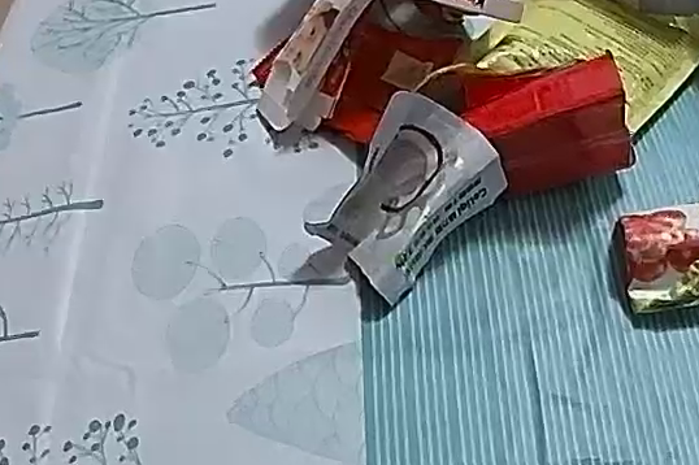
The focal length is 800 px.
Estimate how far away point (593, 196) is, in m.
0.374
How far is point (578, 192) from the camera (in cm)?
37.5
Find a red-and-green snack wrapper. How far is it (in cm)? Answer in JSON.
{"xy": [687, 256], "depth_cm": 32.8}
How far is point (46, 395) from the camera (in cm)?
31.9
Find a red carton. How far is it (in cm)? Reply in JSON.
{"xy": [551, 124], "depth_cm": 33.4}
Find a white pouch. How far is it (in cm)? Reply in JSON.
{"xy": [408, 208], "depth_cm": 33.6}
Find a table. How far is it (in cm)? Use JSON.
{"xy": [116, 383], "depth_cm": 32.3}
